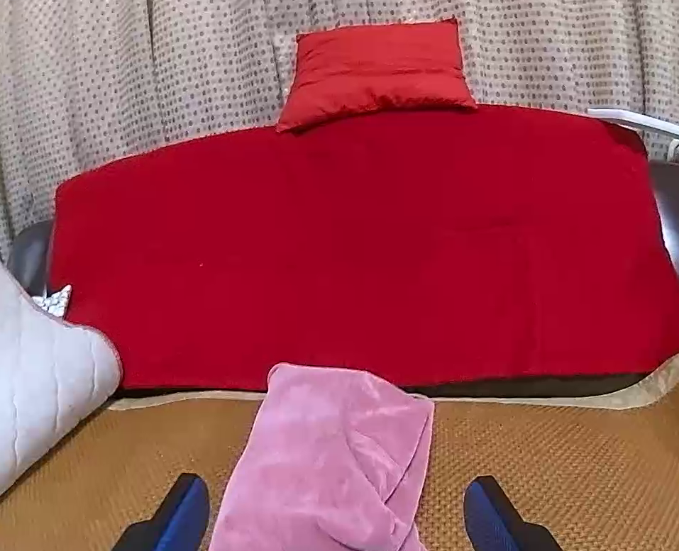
Query: camera to the spot at 646,442 distance pls
In millimetres, please. A rough figure will do.
Result: 492
Query: The spot at 308,98 or the spot at 136,419, farther from camera?
Result: spot at 308,98
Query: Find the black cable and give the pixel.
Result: not in frame
Query: Find a red blanket and give the pixel.
Result: 367,252
Query: Give the pixel coordinates of the pink fleece garment.
Result: 332,486
